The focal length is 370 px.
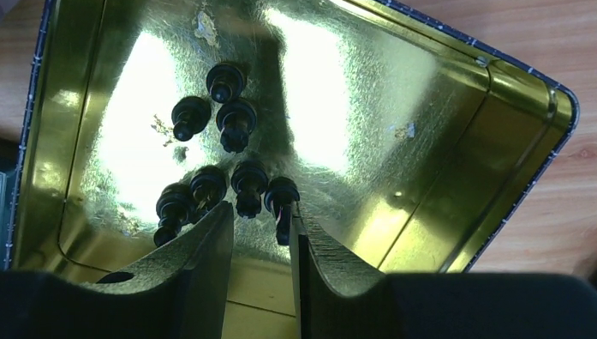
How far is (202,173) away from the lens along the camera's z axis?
0.170m

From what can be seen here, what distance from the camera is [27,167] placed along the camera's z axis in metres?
0.115

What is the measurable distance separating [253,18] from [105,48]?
62mm

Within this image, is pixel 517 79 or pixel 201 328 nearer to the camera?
pixel 201 328

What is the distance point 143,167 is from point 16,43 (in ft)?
0.237

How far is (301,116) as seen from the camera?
0.169 metres

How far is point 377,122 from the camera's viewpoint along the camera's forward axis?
0.174 metres

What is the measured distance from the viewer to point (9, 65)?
14.6 centimetres

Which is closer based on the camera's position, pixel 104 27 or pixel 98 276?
pixel 104 27

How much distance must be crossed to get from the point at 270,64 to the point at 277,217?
6.9cm

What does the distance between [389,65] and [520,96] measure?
0.053 meters

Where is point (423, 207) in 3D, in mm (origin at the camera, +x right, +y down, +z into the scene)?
(65, 19, 196)

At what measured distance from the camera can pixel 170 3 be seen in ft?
0.461

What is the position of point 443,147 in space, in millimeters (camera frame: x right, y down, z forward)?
(70, -11, 184)

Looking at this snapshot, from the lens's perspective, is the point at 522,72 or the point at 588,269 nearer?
the point at 522,72

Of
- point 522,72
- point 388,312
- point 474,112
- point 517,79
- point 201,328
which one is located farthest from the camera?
point 474,112

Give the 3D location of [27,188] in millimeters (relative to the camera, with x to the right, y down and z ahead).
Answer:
(-94, 7, 121)

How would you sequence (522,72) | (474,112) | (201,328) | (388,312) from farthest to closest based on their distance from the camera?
(474,112) → (522,72) → (201,328) → (388,312)

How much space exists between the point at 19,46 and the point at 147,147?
0.066 meters

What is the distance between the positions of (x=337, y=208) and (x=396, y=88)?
66 mm

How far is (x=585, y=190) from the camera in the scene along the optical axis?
212 mm

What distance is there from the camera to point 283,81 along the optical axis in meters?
0.161

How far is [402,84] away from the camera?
0.168 meters
